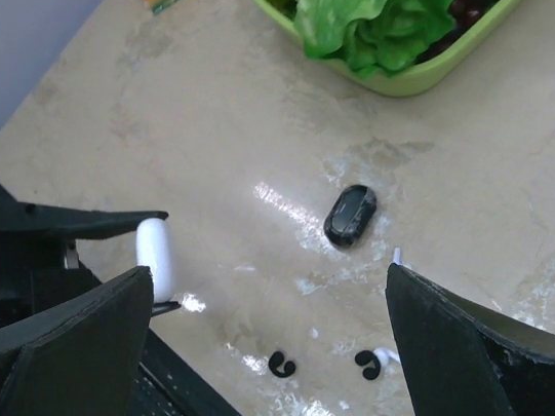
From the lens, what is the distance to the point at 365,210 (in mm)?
399

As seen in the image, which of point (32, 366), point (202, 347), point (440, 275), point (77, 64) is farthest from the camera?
point (77, 64)

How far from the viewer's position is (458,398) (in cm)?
9.0

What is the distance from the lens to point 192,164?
19.80 inches

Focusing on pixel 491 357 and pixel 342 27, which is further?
pixel 342 27

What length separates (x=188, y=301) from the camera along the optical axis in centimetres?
44.5

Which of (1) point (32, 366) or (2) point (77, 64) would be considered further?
(2) point (77, 64)

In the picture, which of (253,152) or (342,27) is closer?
(342,27)

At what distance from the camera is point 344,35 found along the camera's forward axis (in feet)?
1.05

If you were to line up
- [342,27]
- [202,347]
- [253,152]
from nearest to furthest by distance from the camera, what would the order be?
1. [342,27]
2. [202,347]
3. [253,152]

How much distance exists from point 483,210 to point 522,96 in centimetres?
12.9

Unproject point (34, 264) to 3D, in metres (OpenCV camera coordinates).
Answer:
(-0.165, 0.038, 0.268)

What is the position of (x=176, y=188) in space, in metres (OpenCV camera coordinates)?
(-0.124, -0.024, 0.497)

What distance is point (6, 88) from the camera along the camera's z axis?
2.076 ft

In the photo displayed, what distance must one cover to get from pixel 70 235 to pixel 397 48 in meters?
0.30

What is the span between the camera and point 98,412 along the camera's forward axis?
10.0cm

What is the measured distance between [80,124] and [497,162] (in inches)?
21.21

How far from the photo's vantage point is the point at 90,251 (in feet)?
1.65

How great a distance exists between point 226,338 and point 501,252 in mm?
282

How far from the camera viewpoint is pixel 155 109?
1.804 feet

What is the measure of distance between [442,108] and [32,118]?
58.3 cm

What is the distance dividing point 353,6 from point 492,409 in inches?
12.15

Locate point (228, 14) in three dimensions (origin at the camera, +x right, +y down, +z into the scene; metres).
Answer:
(-0.069, -0.268, 0.568)
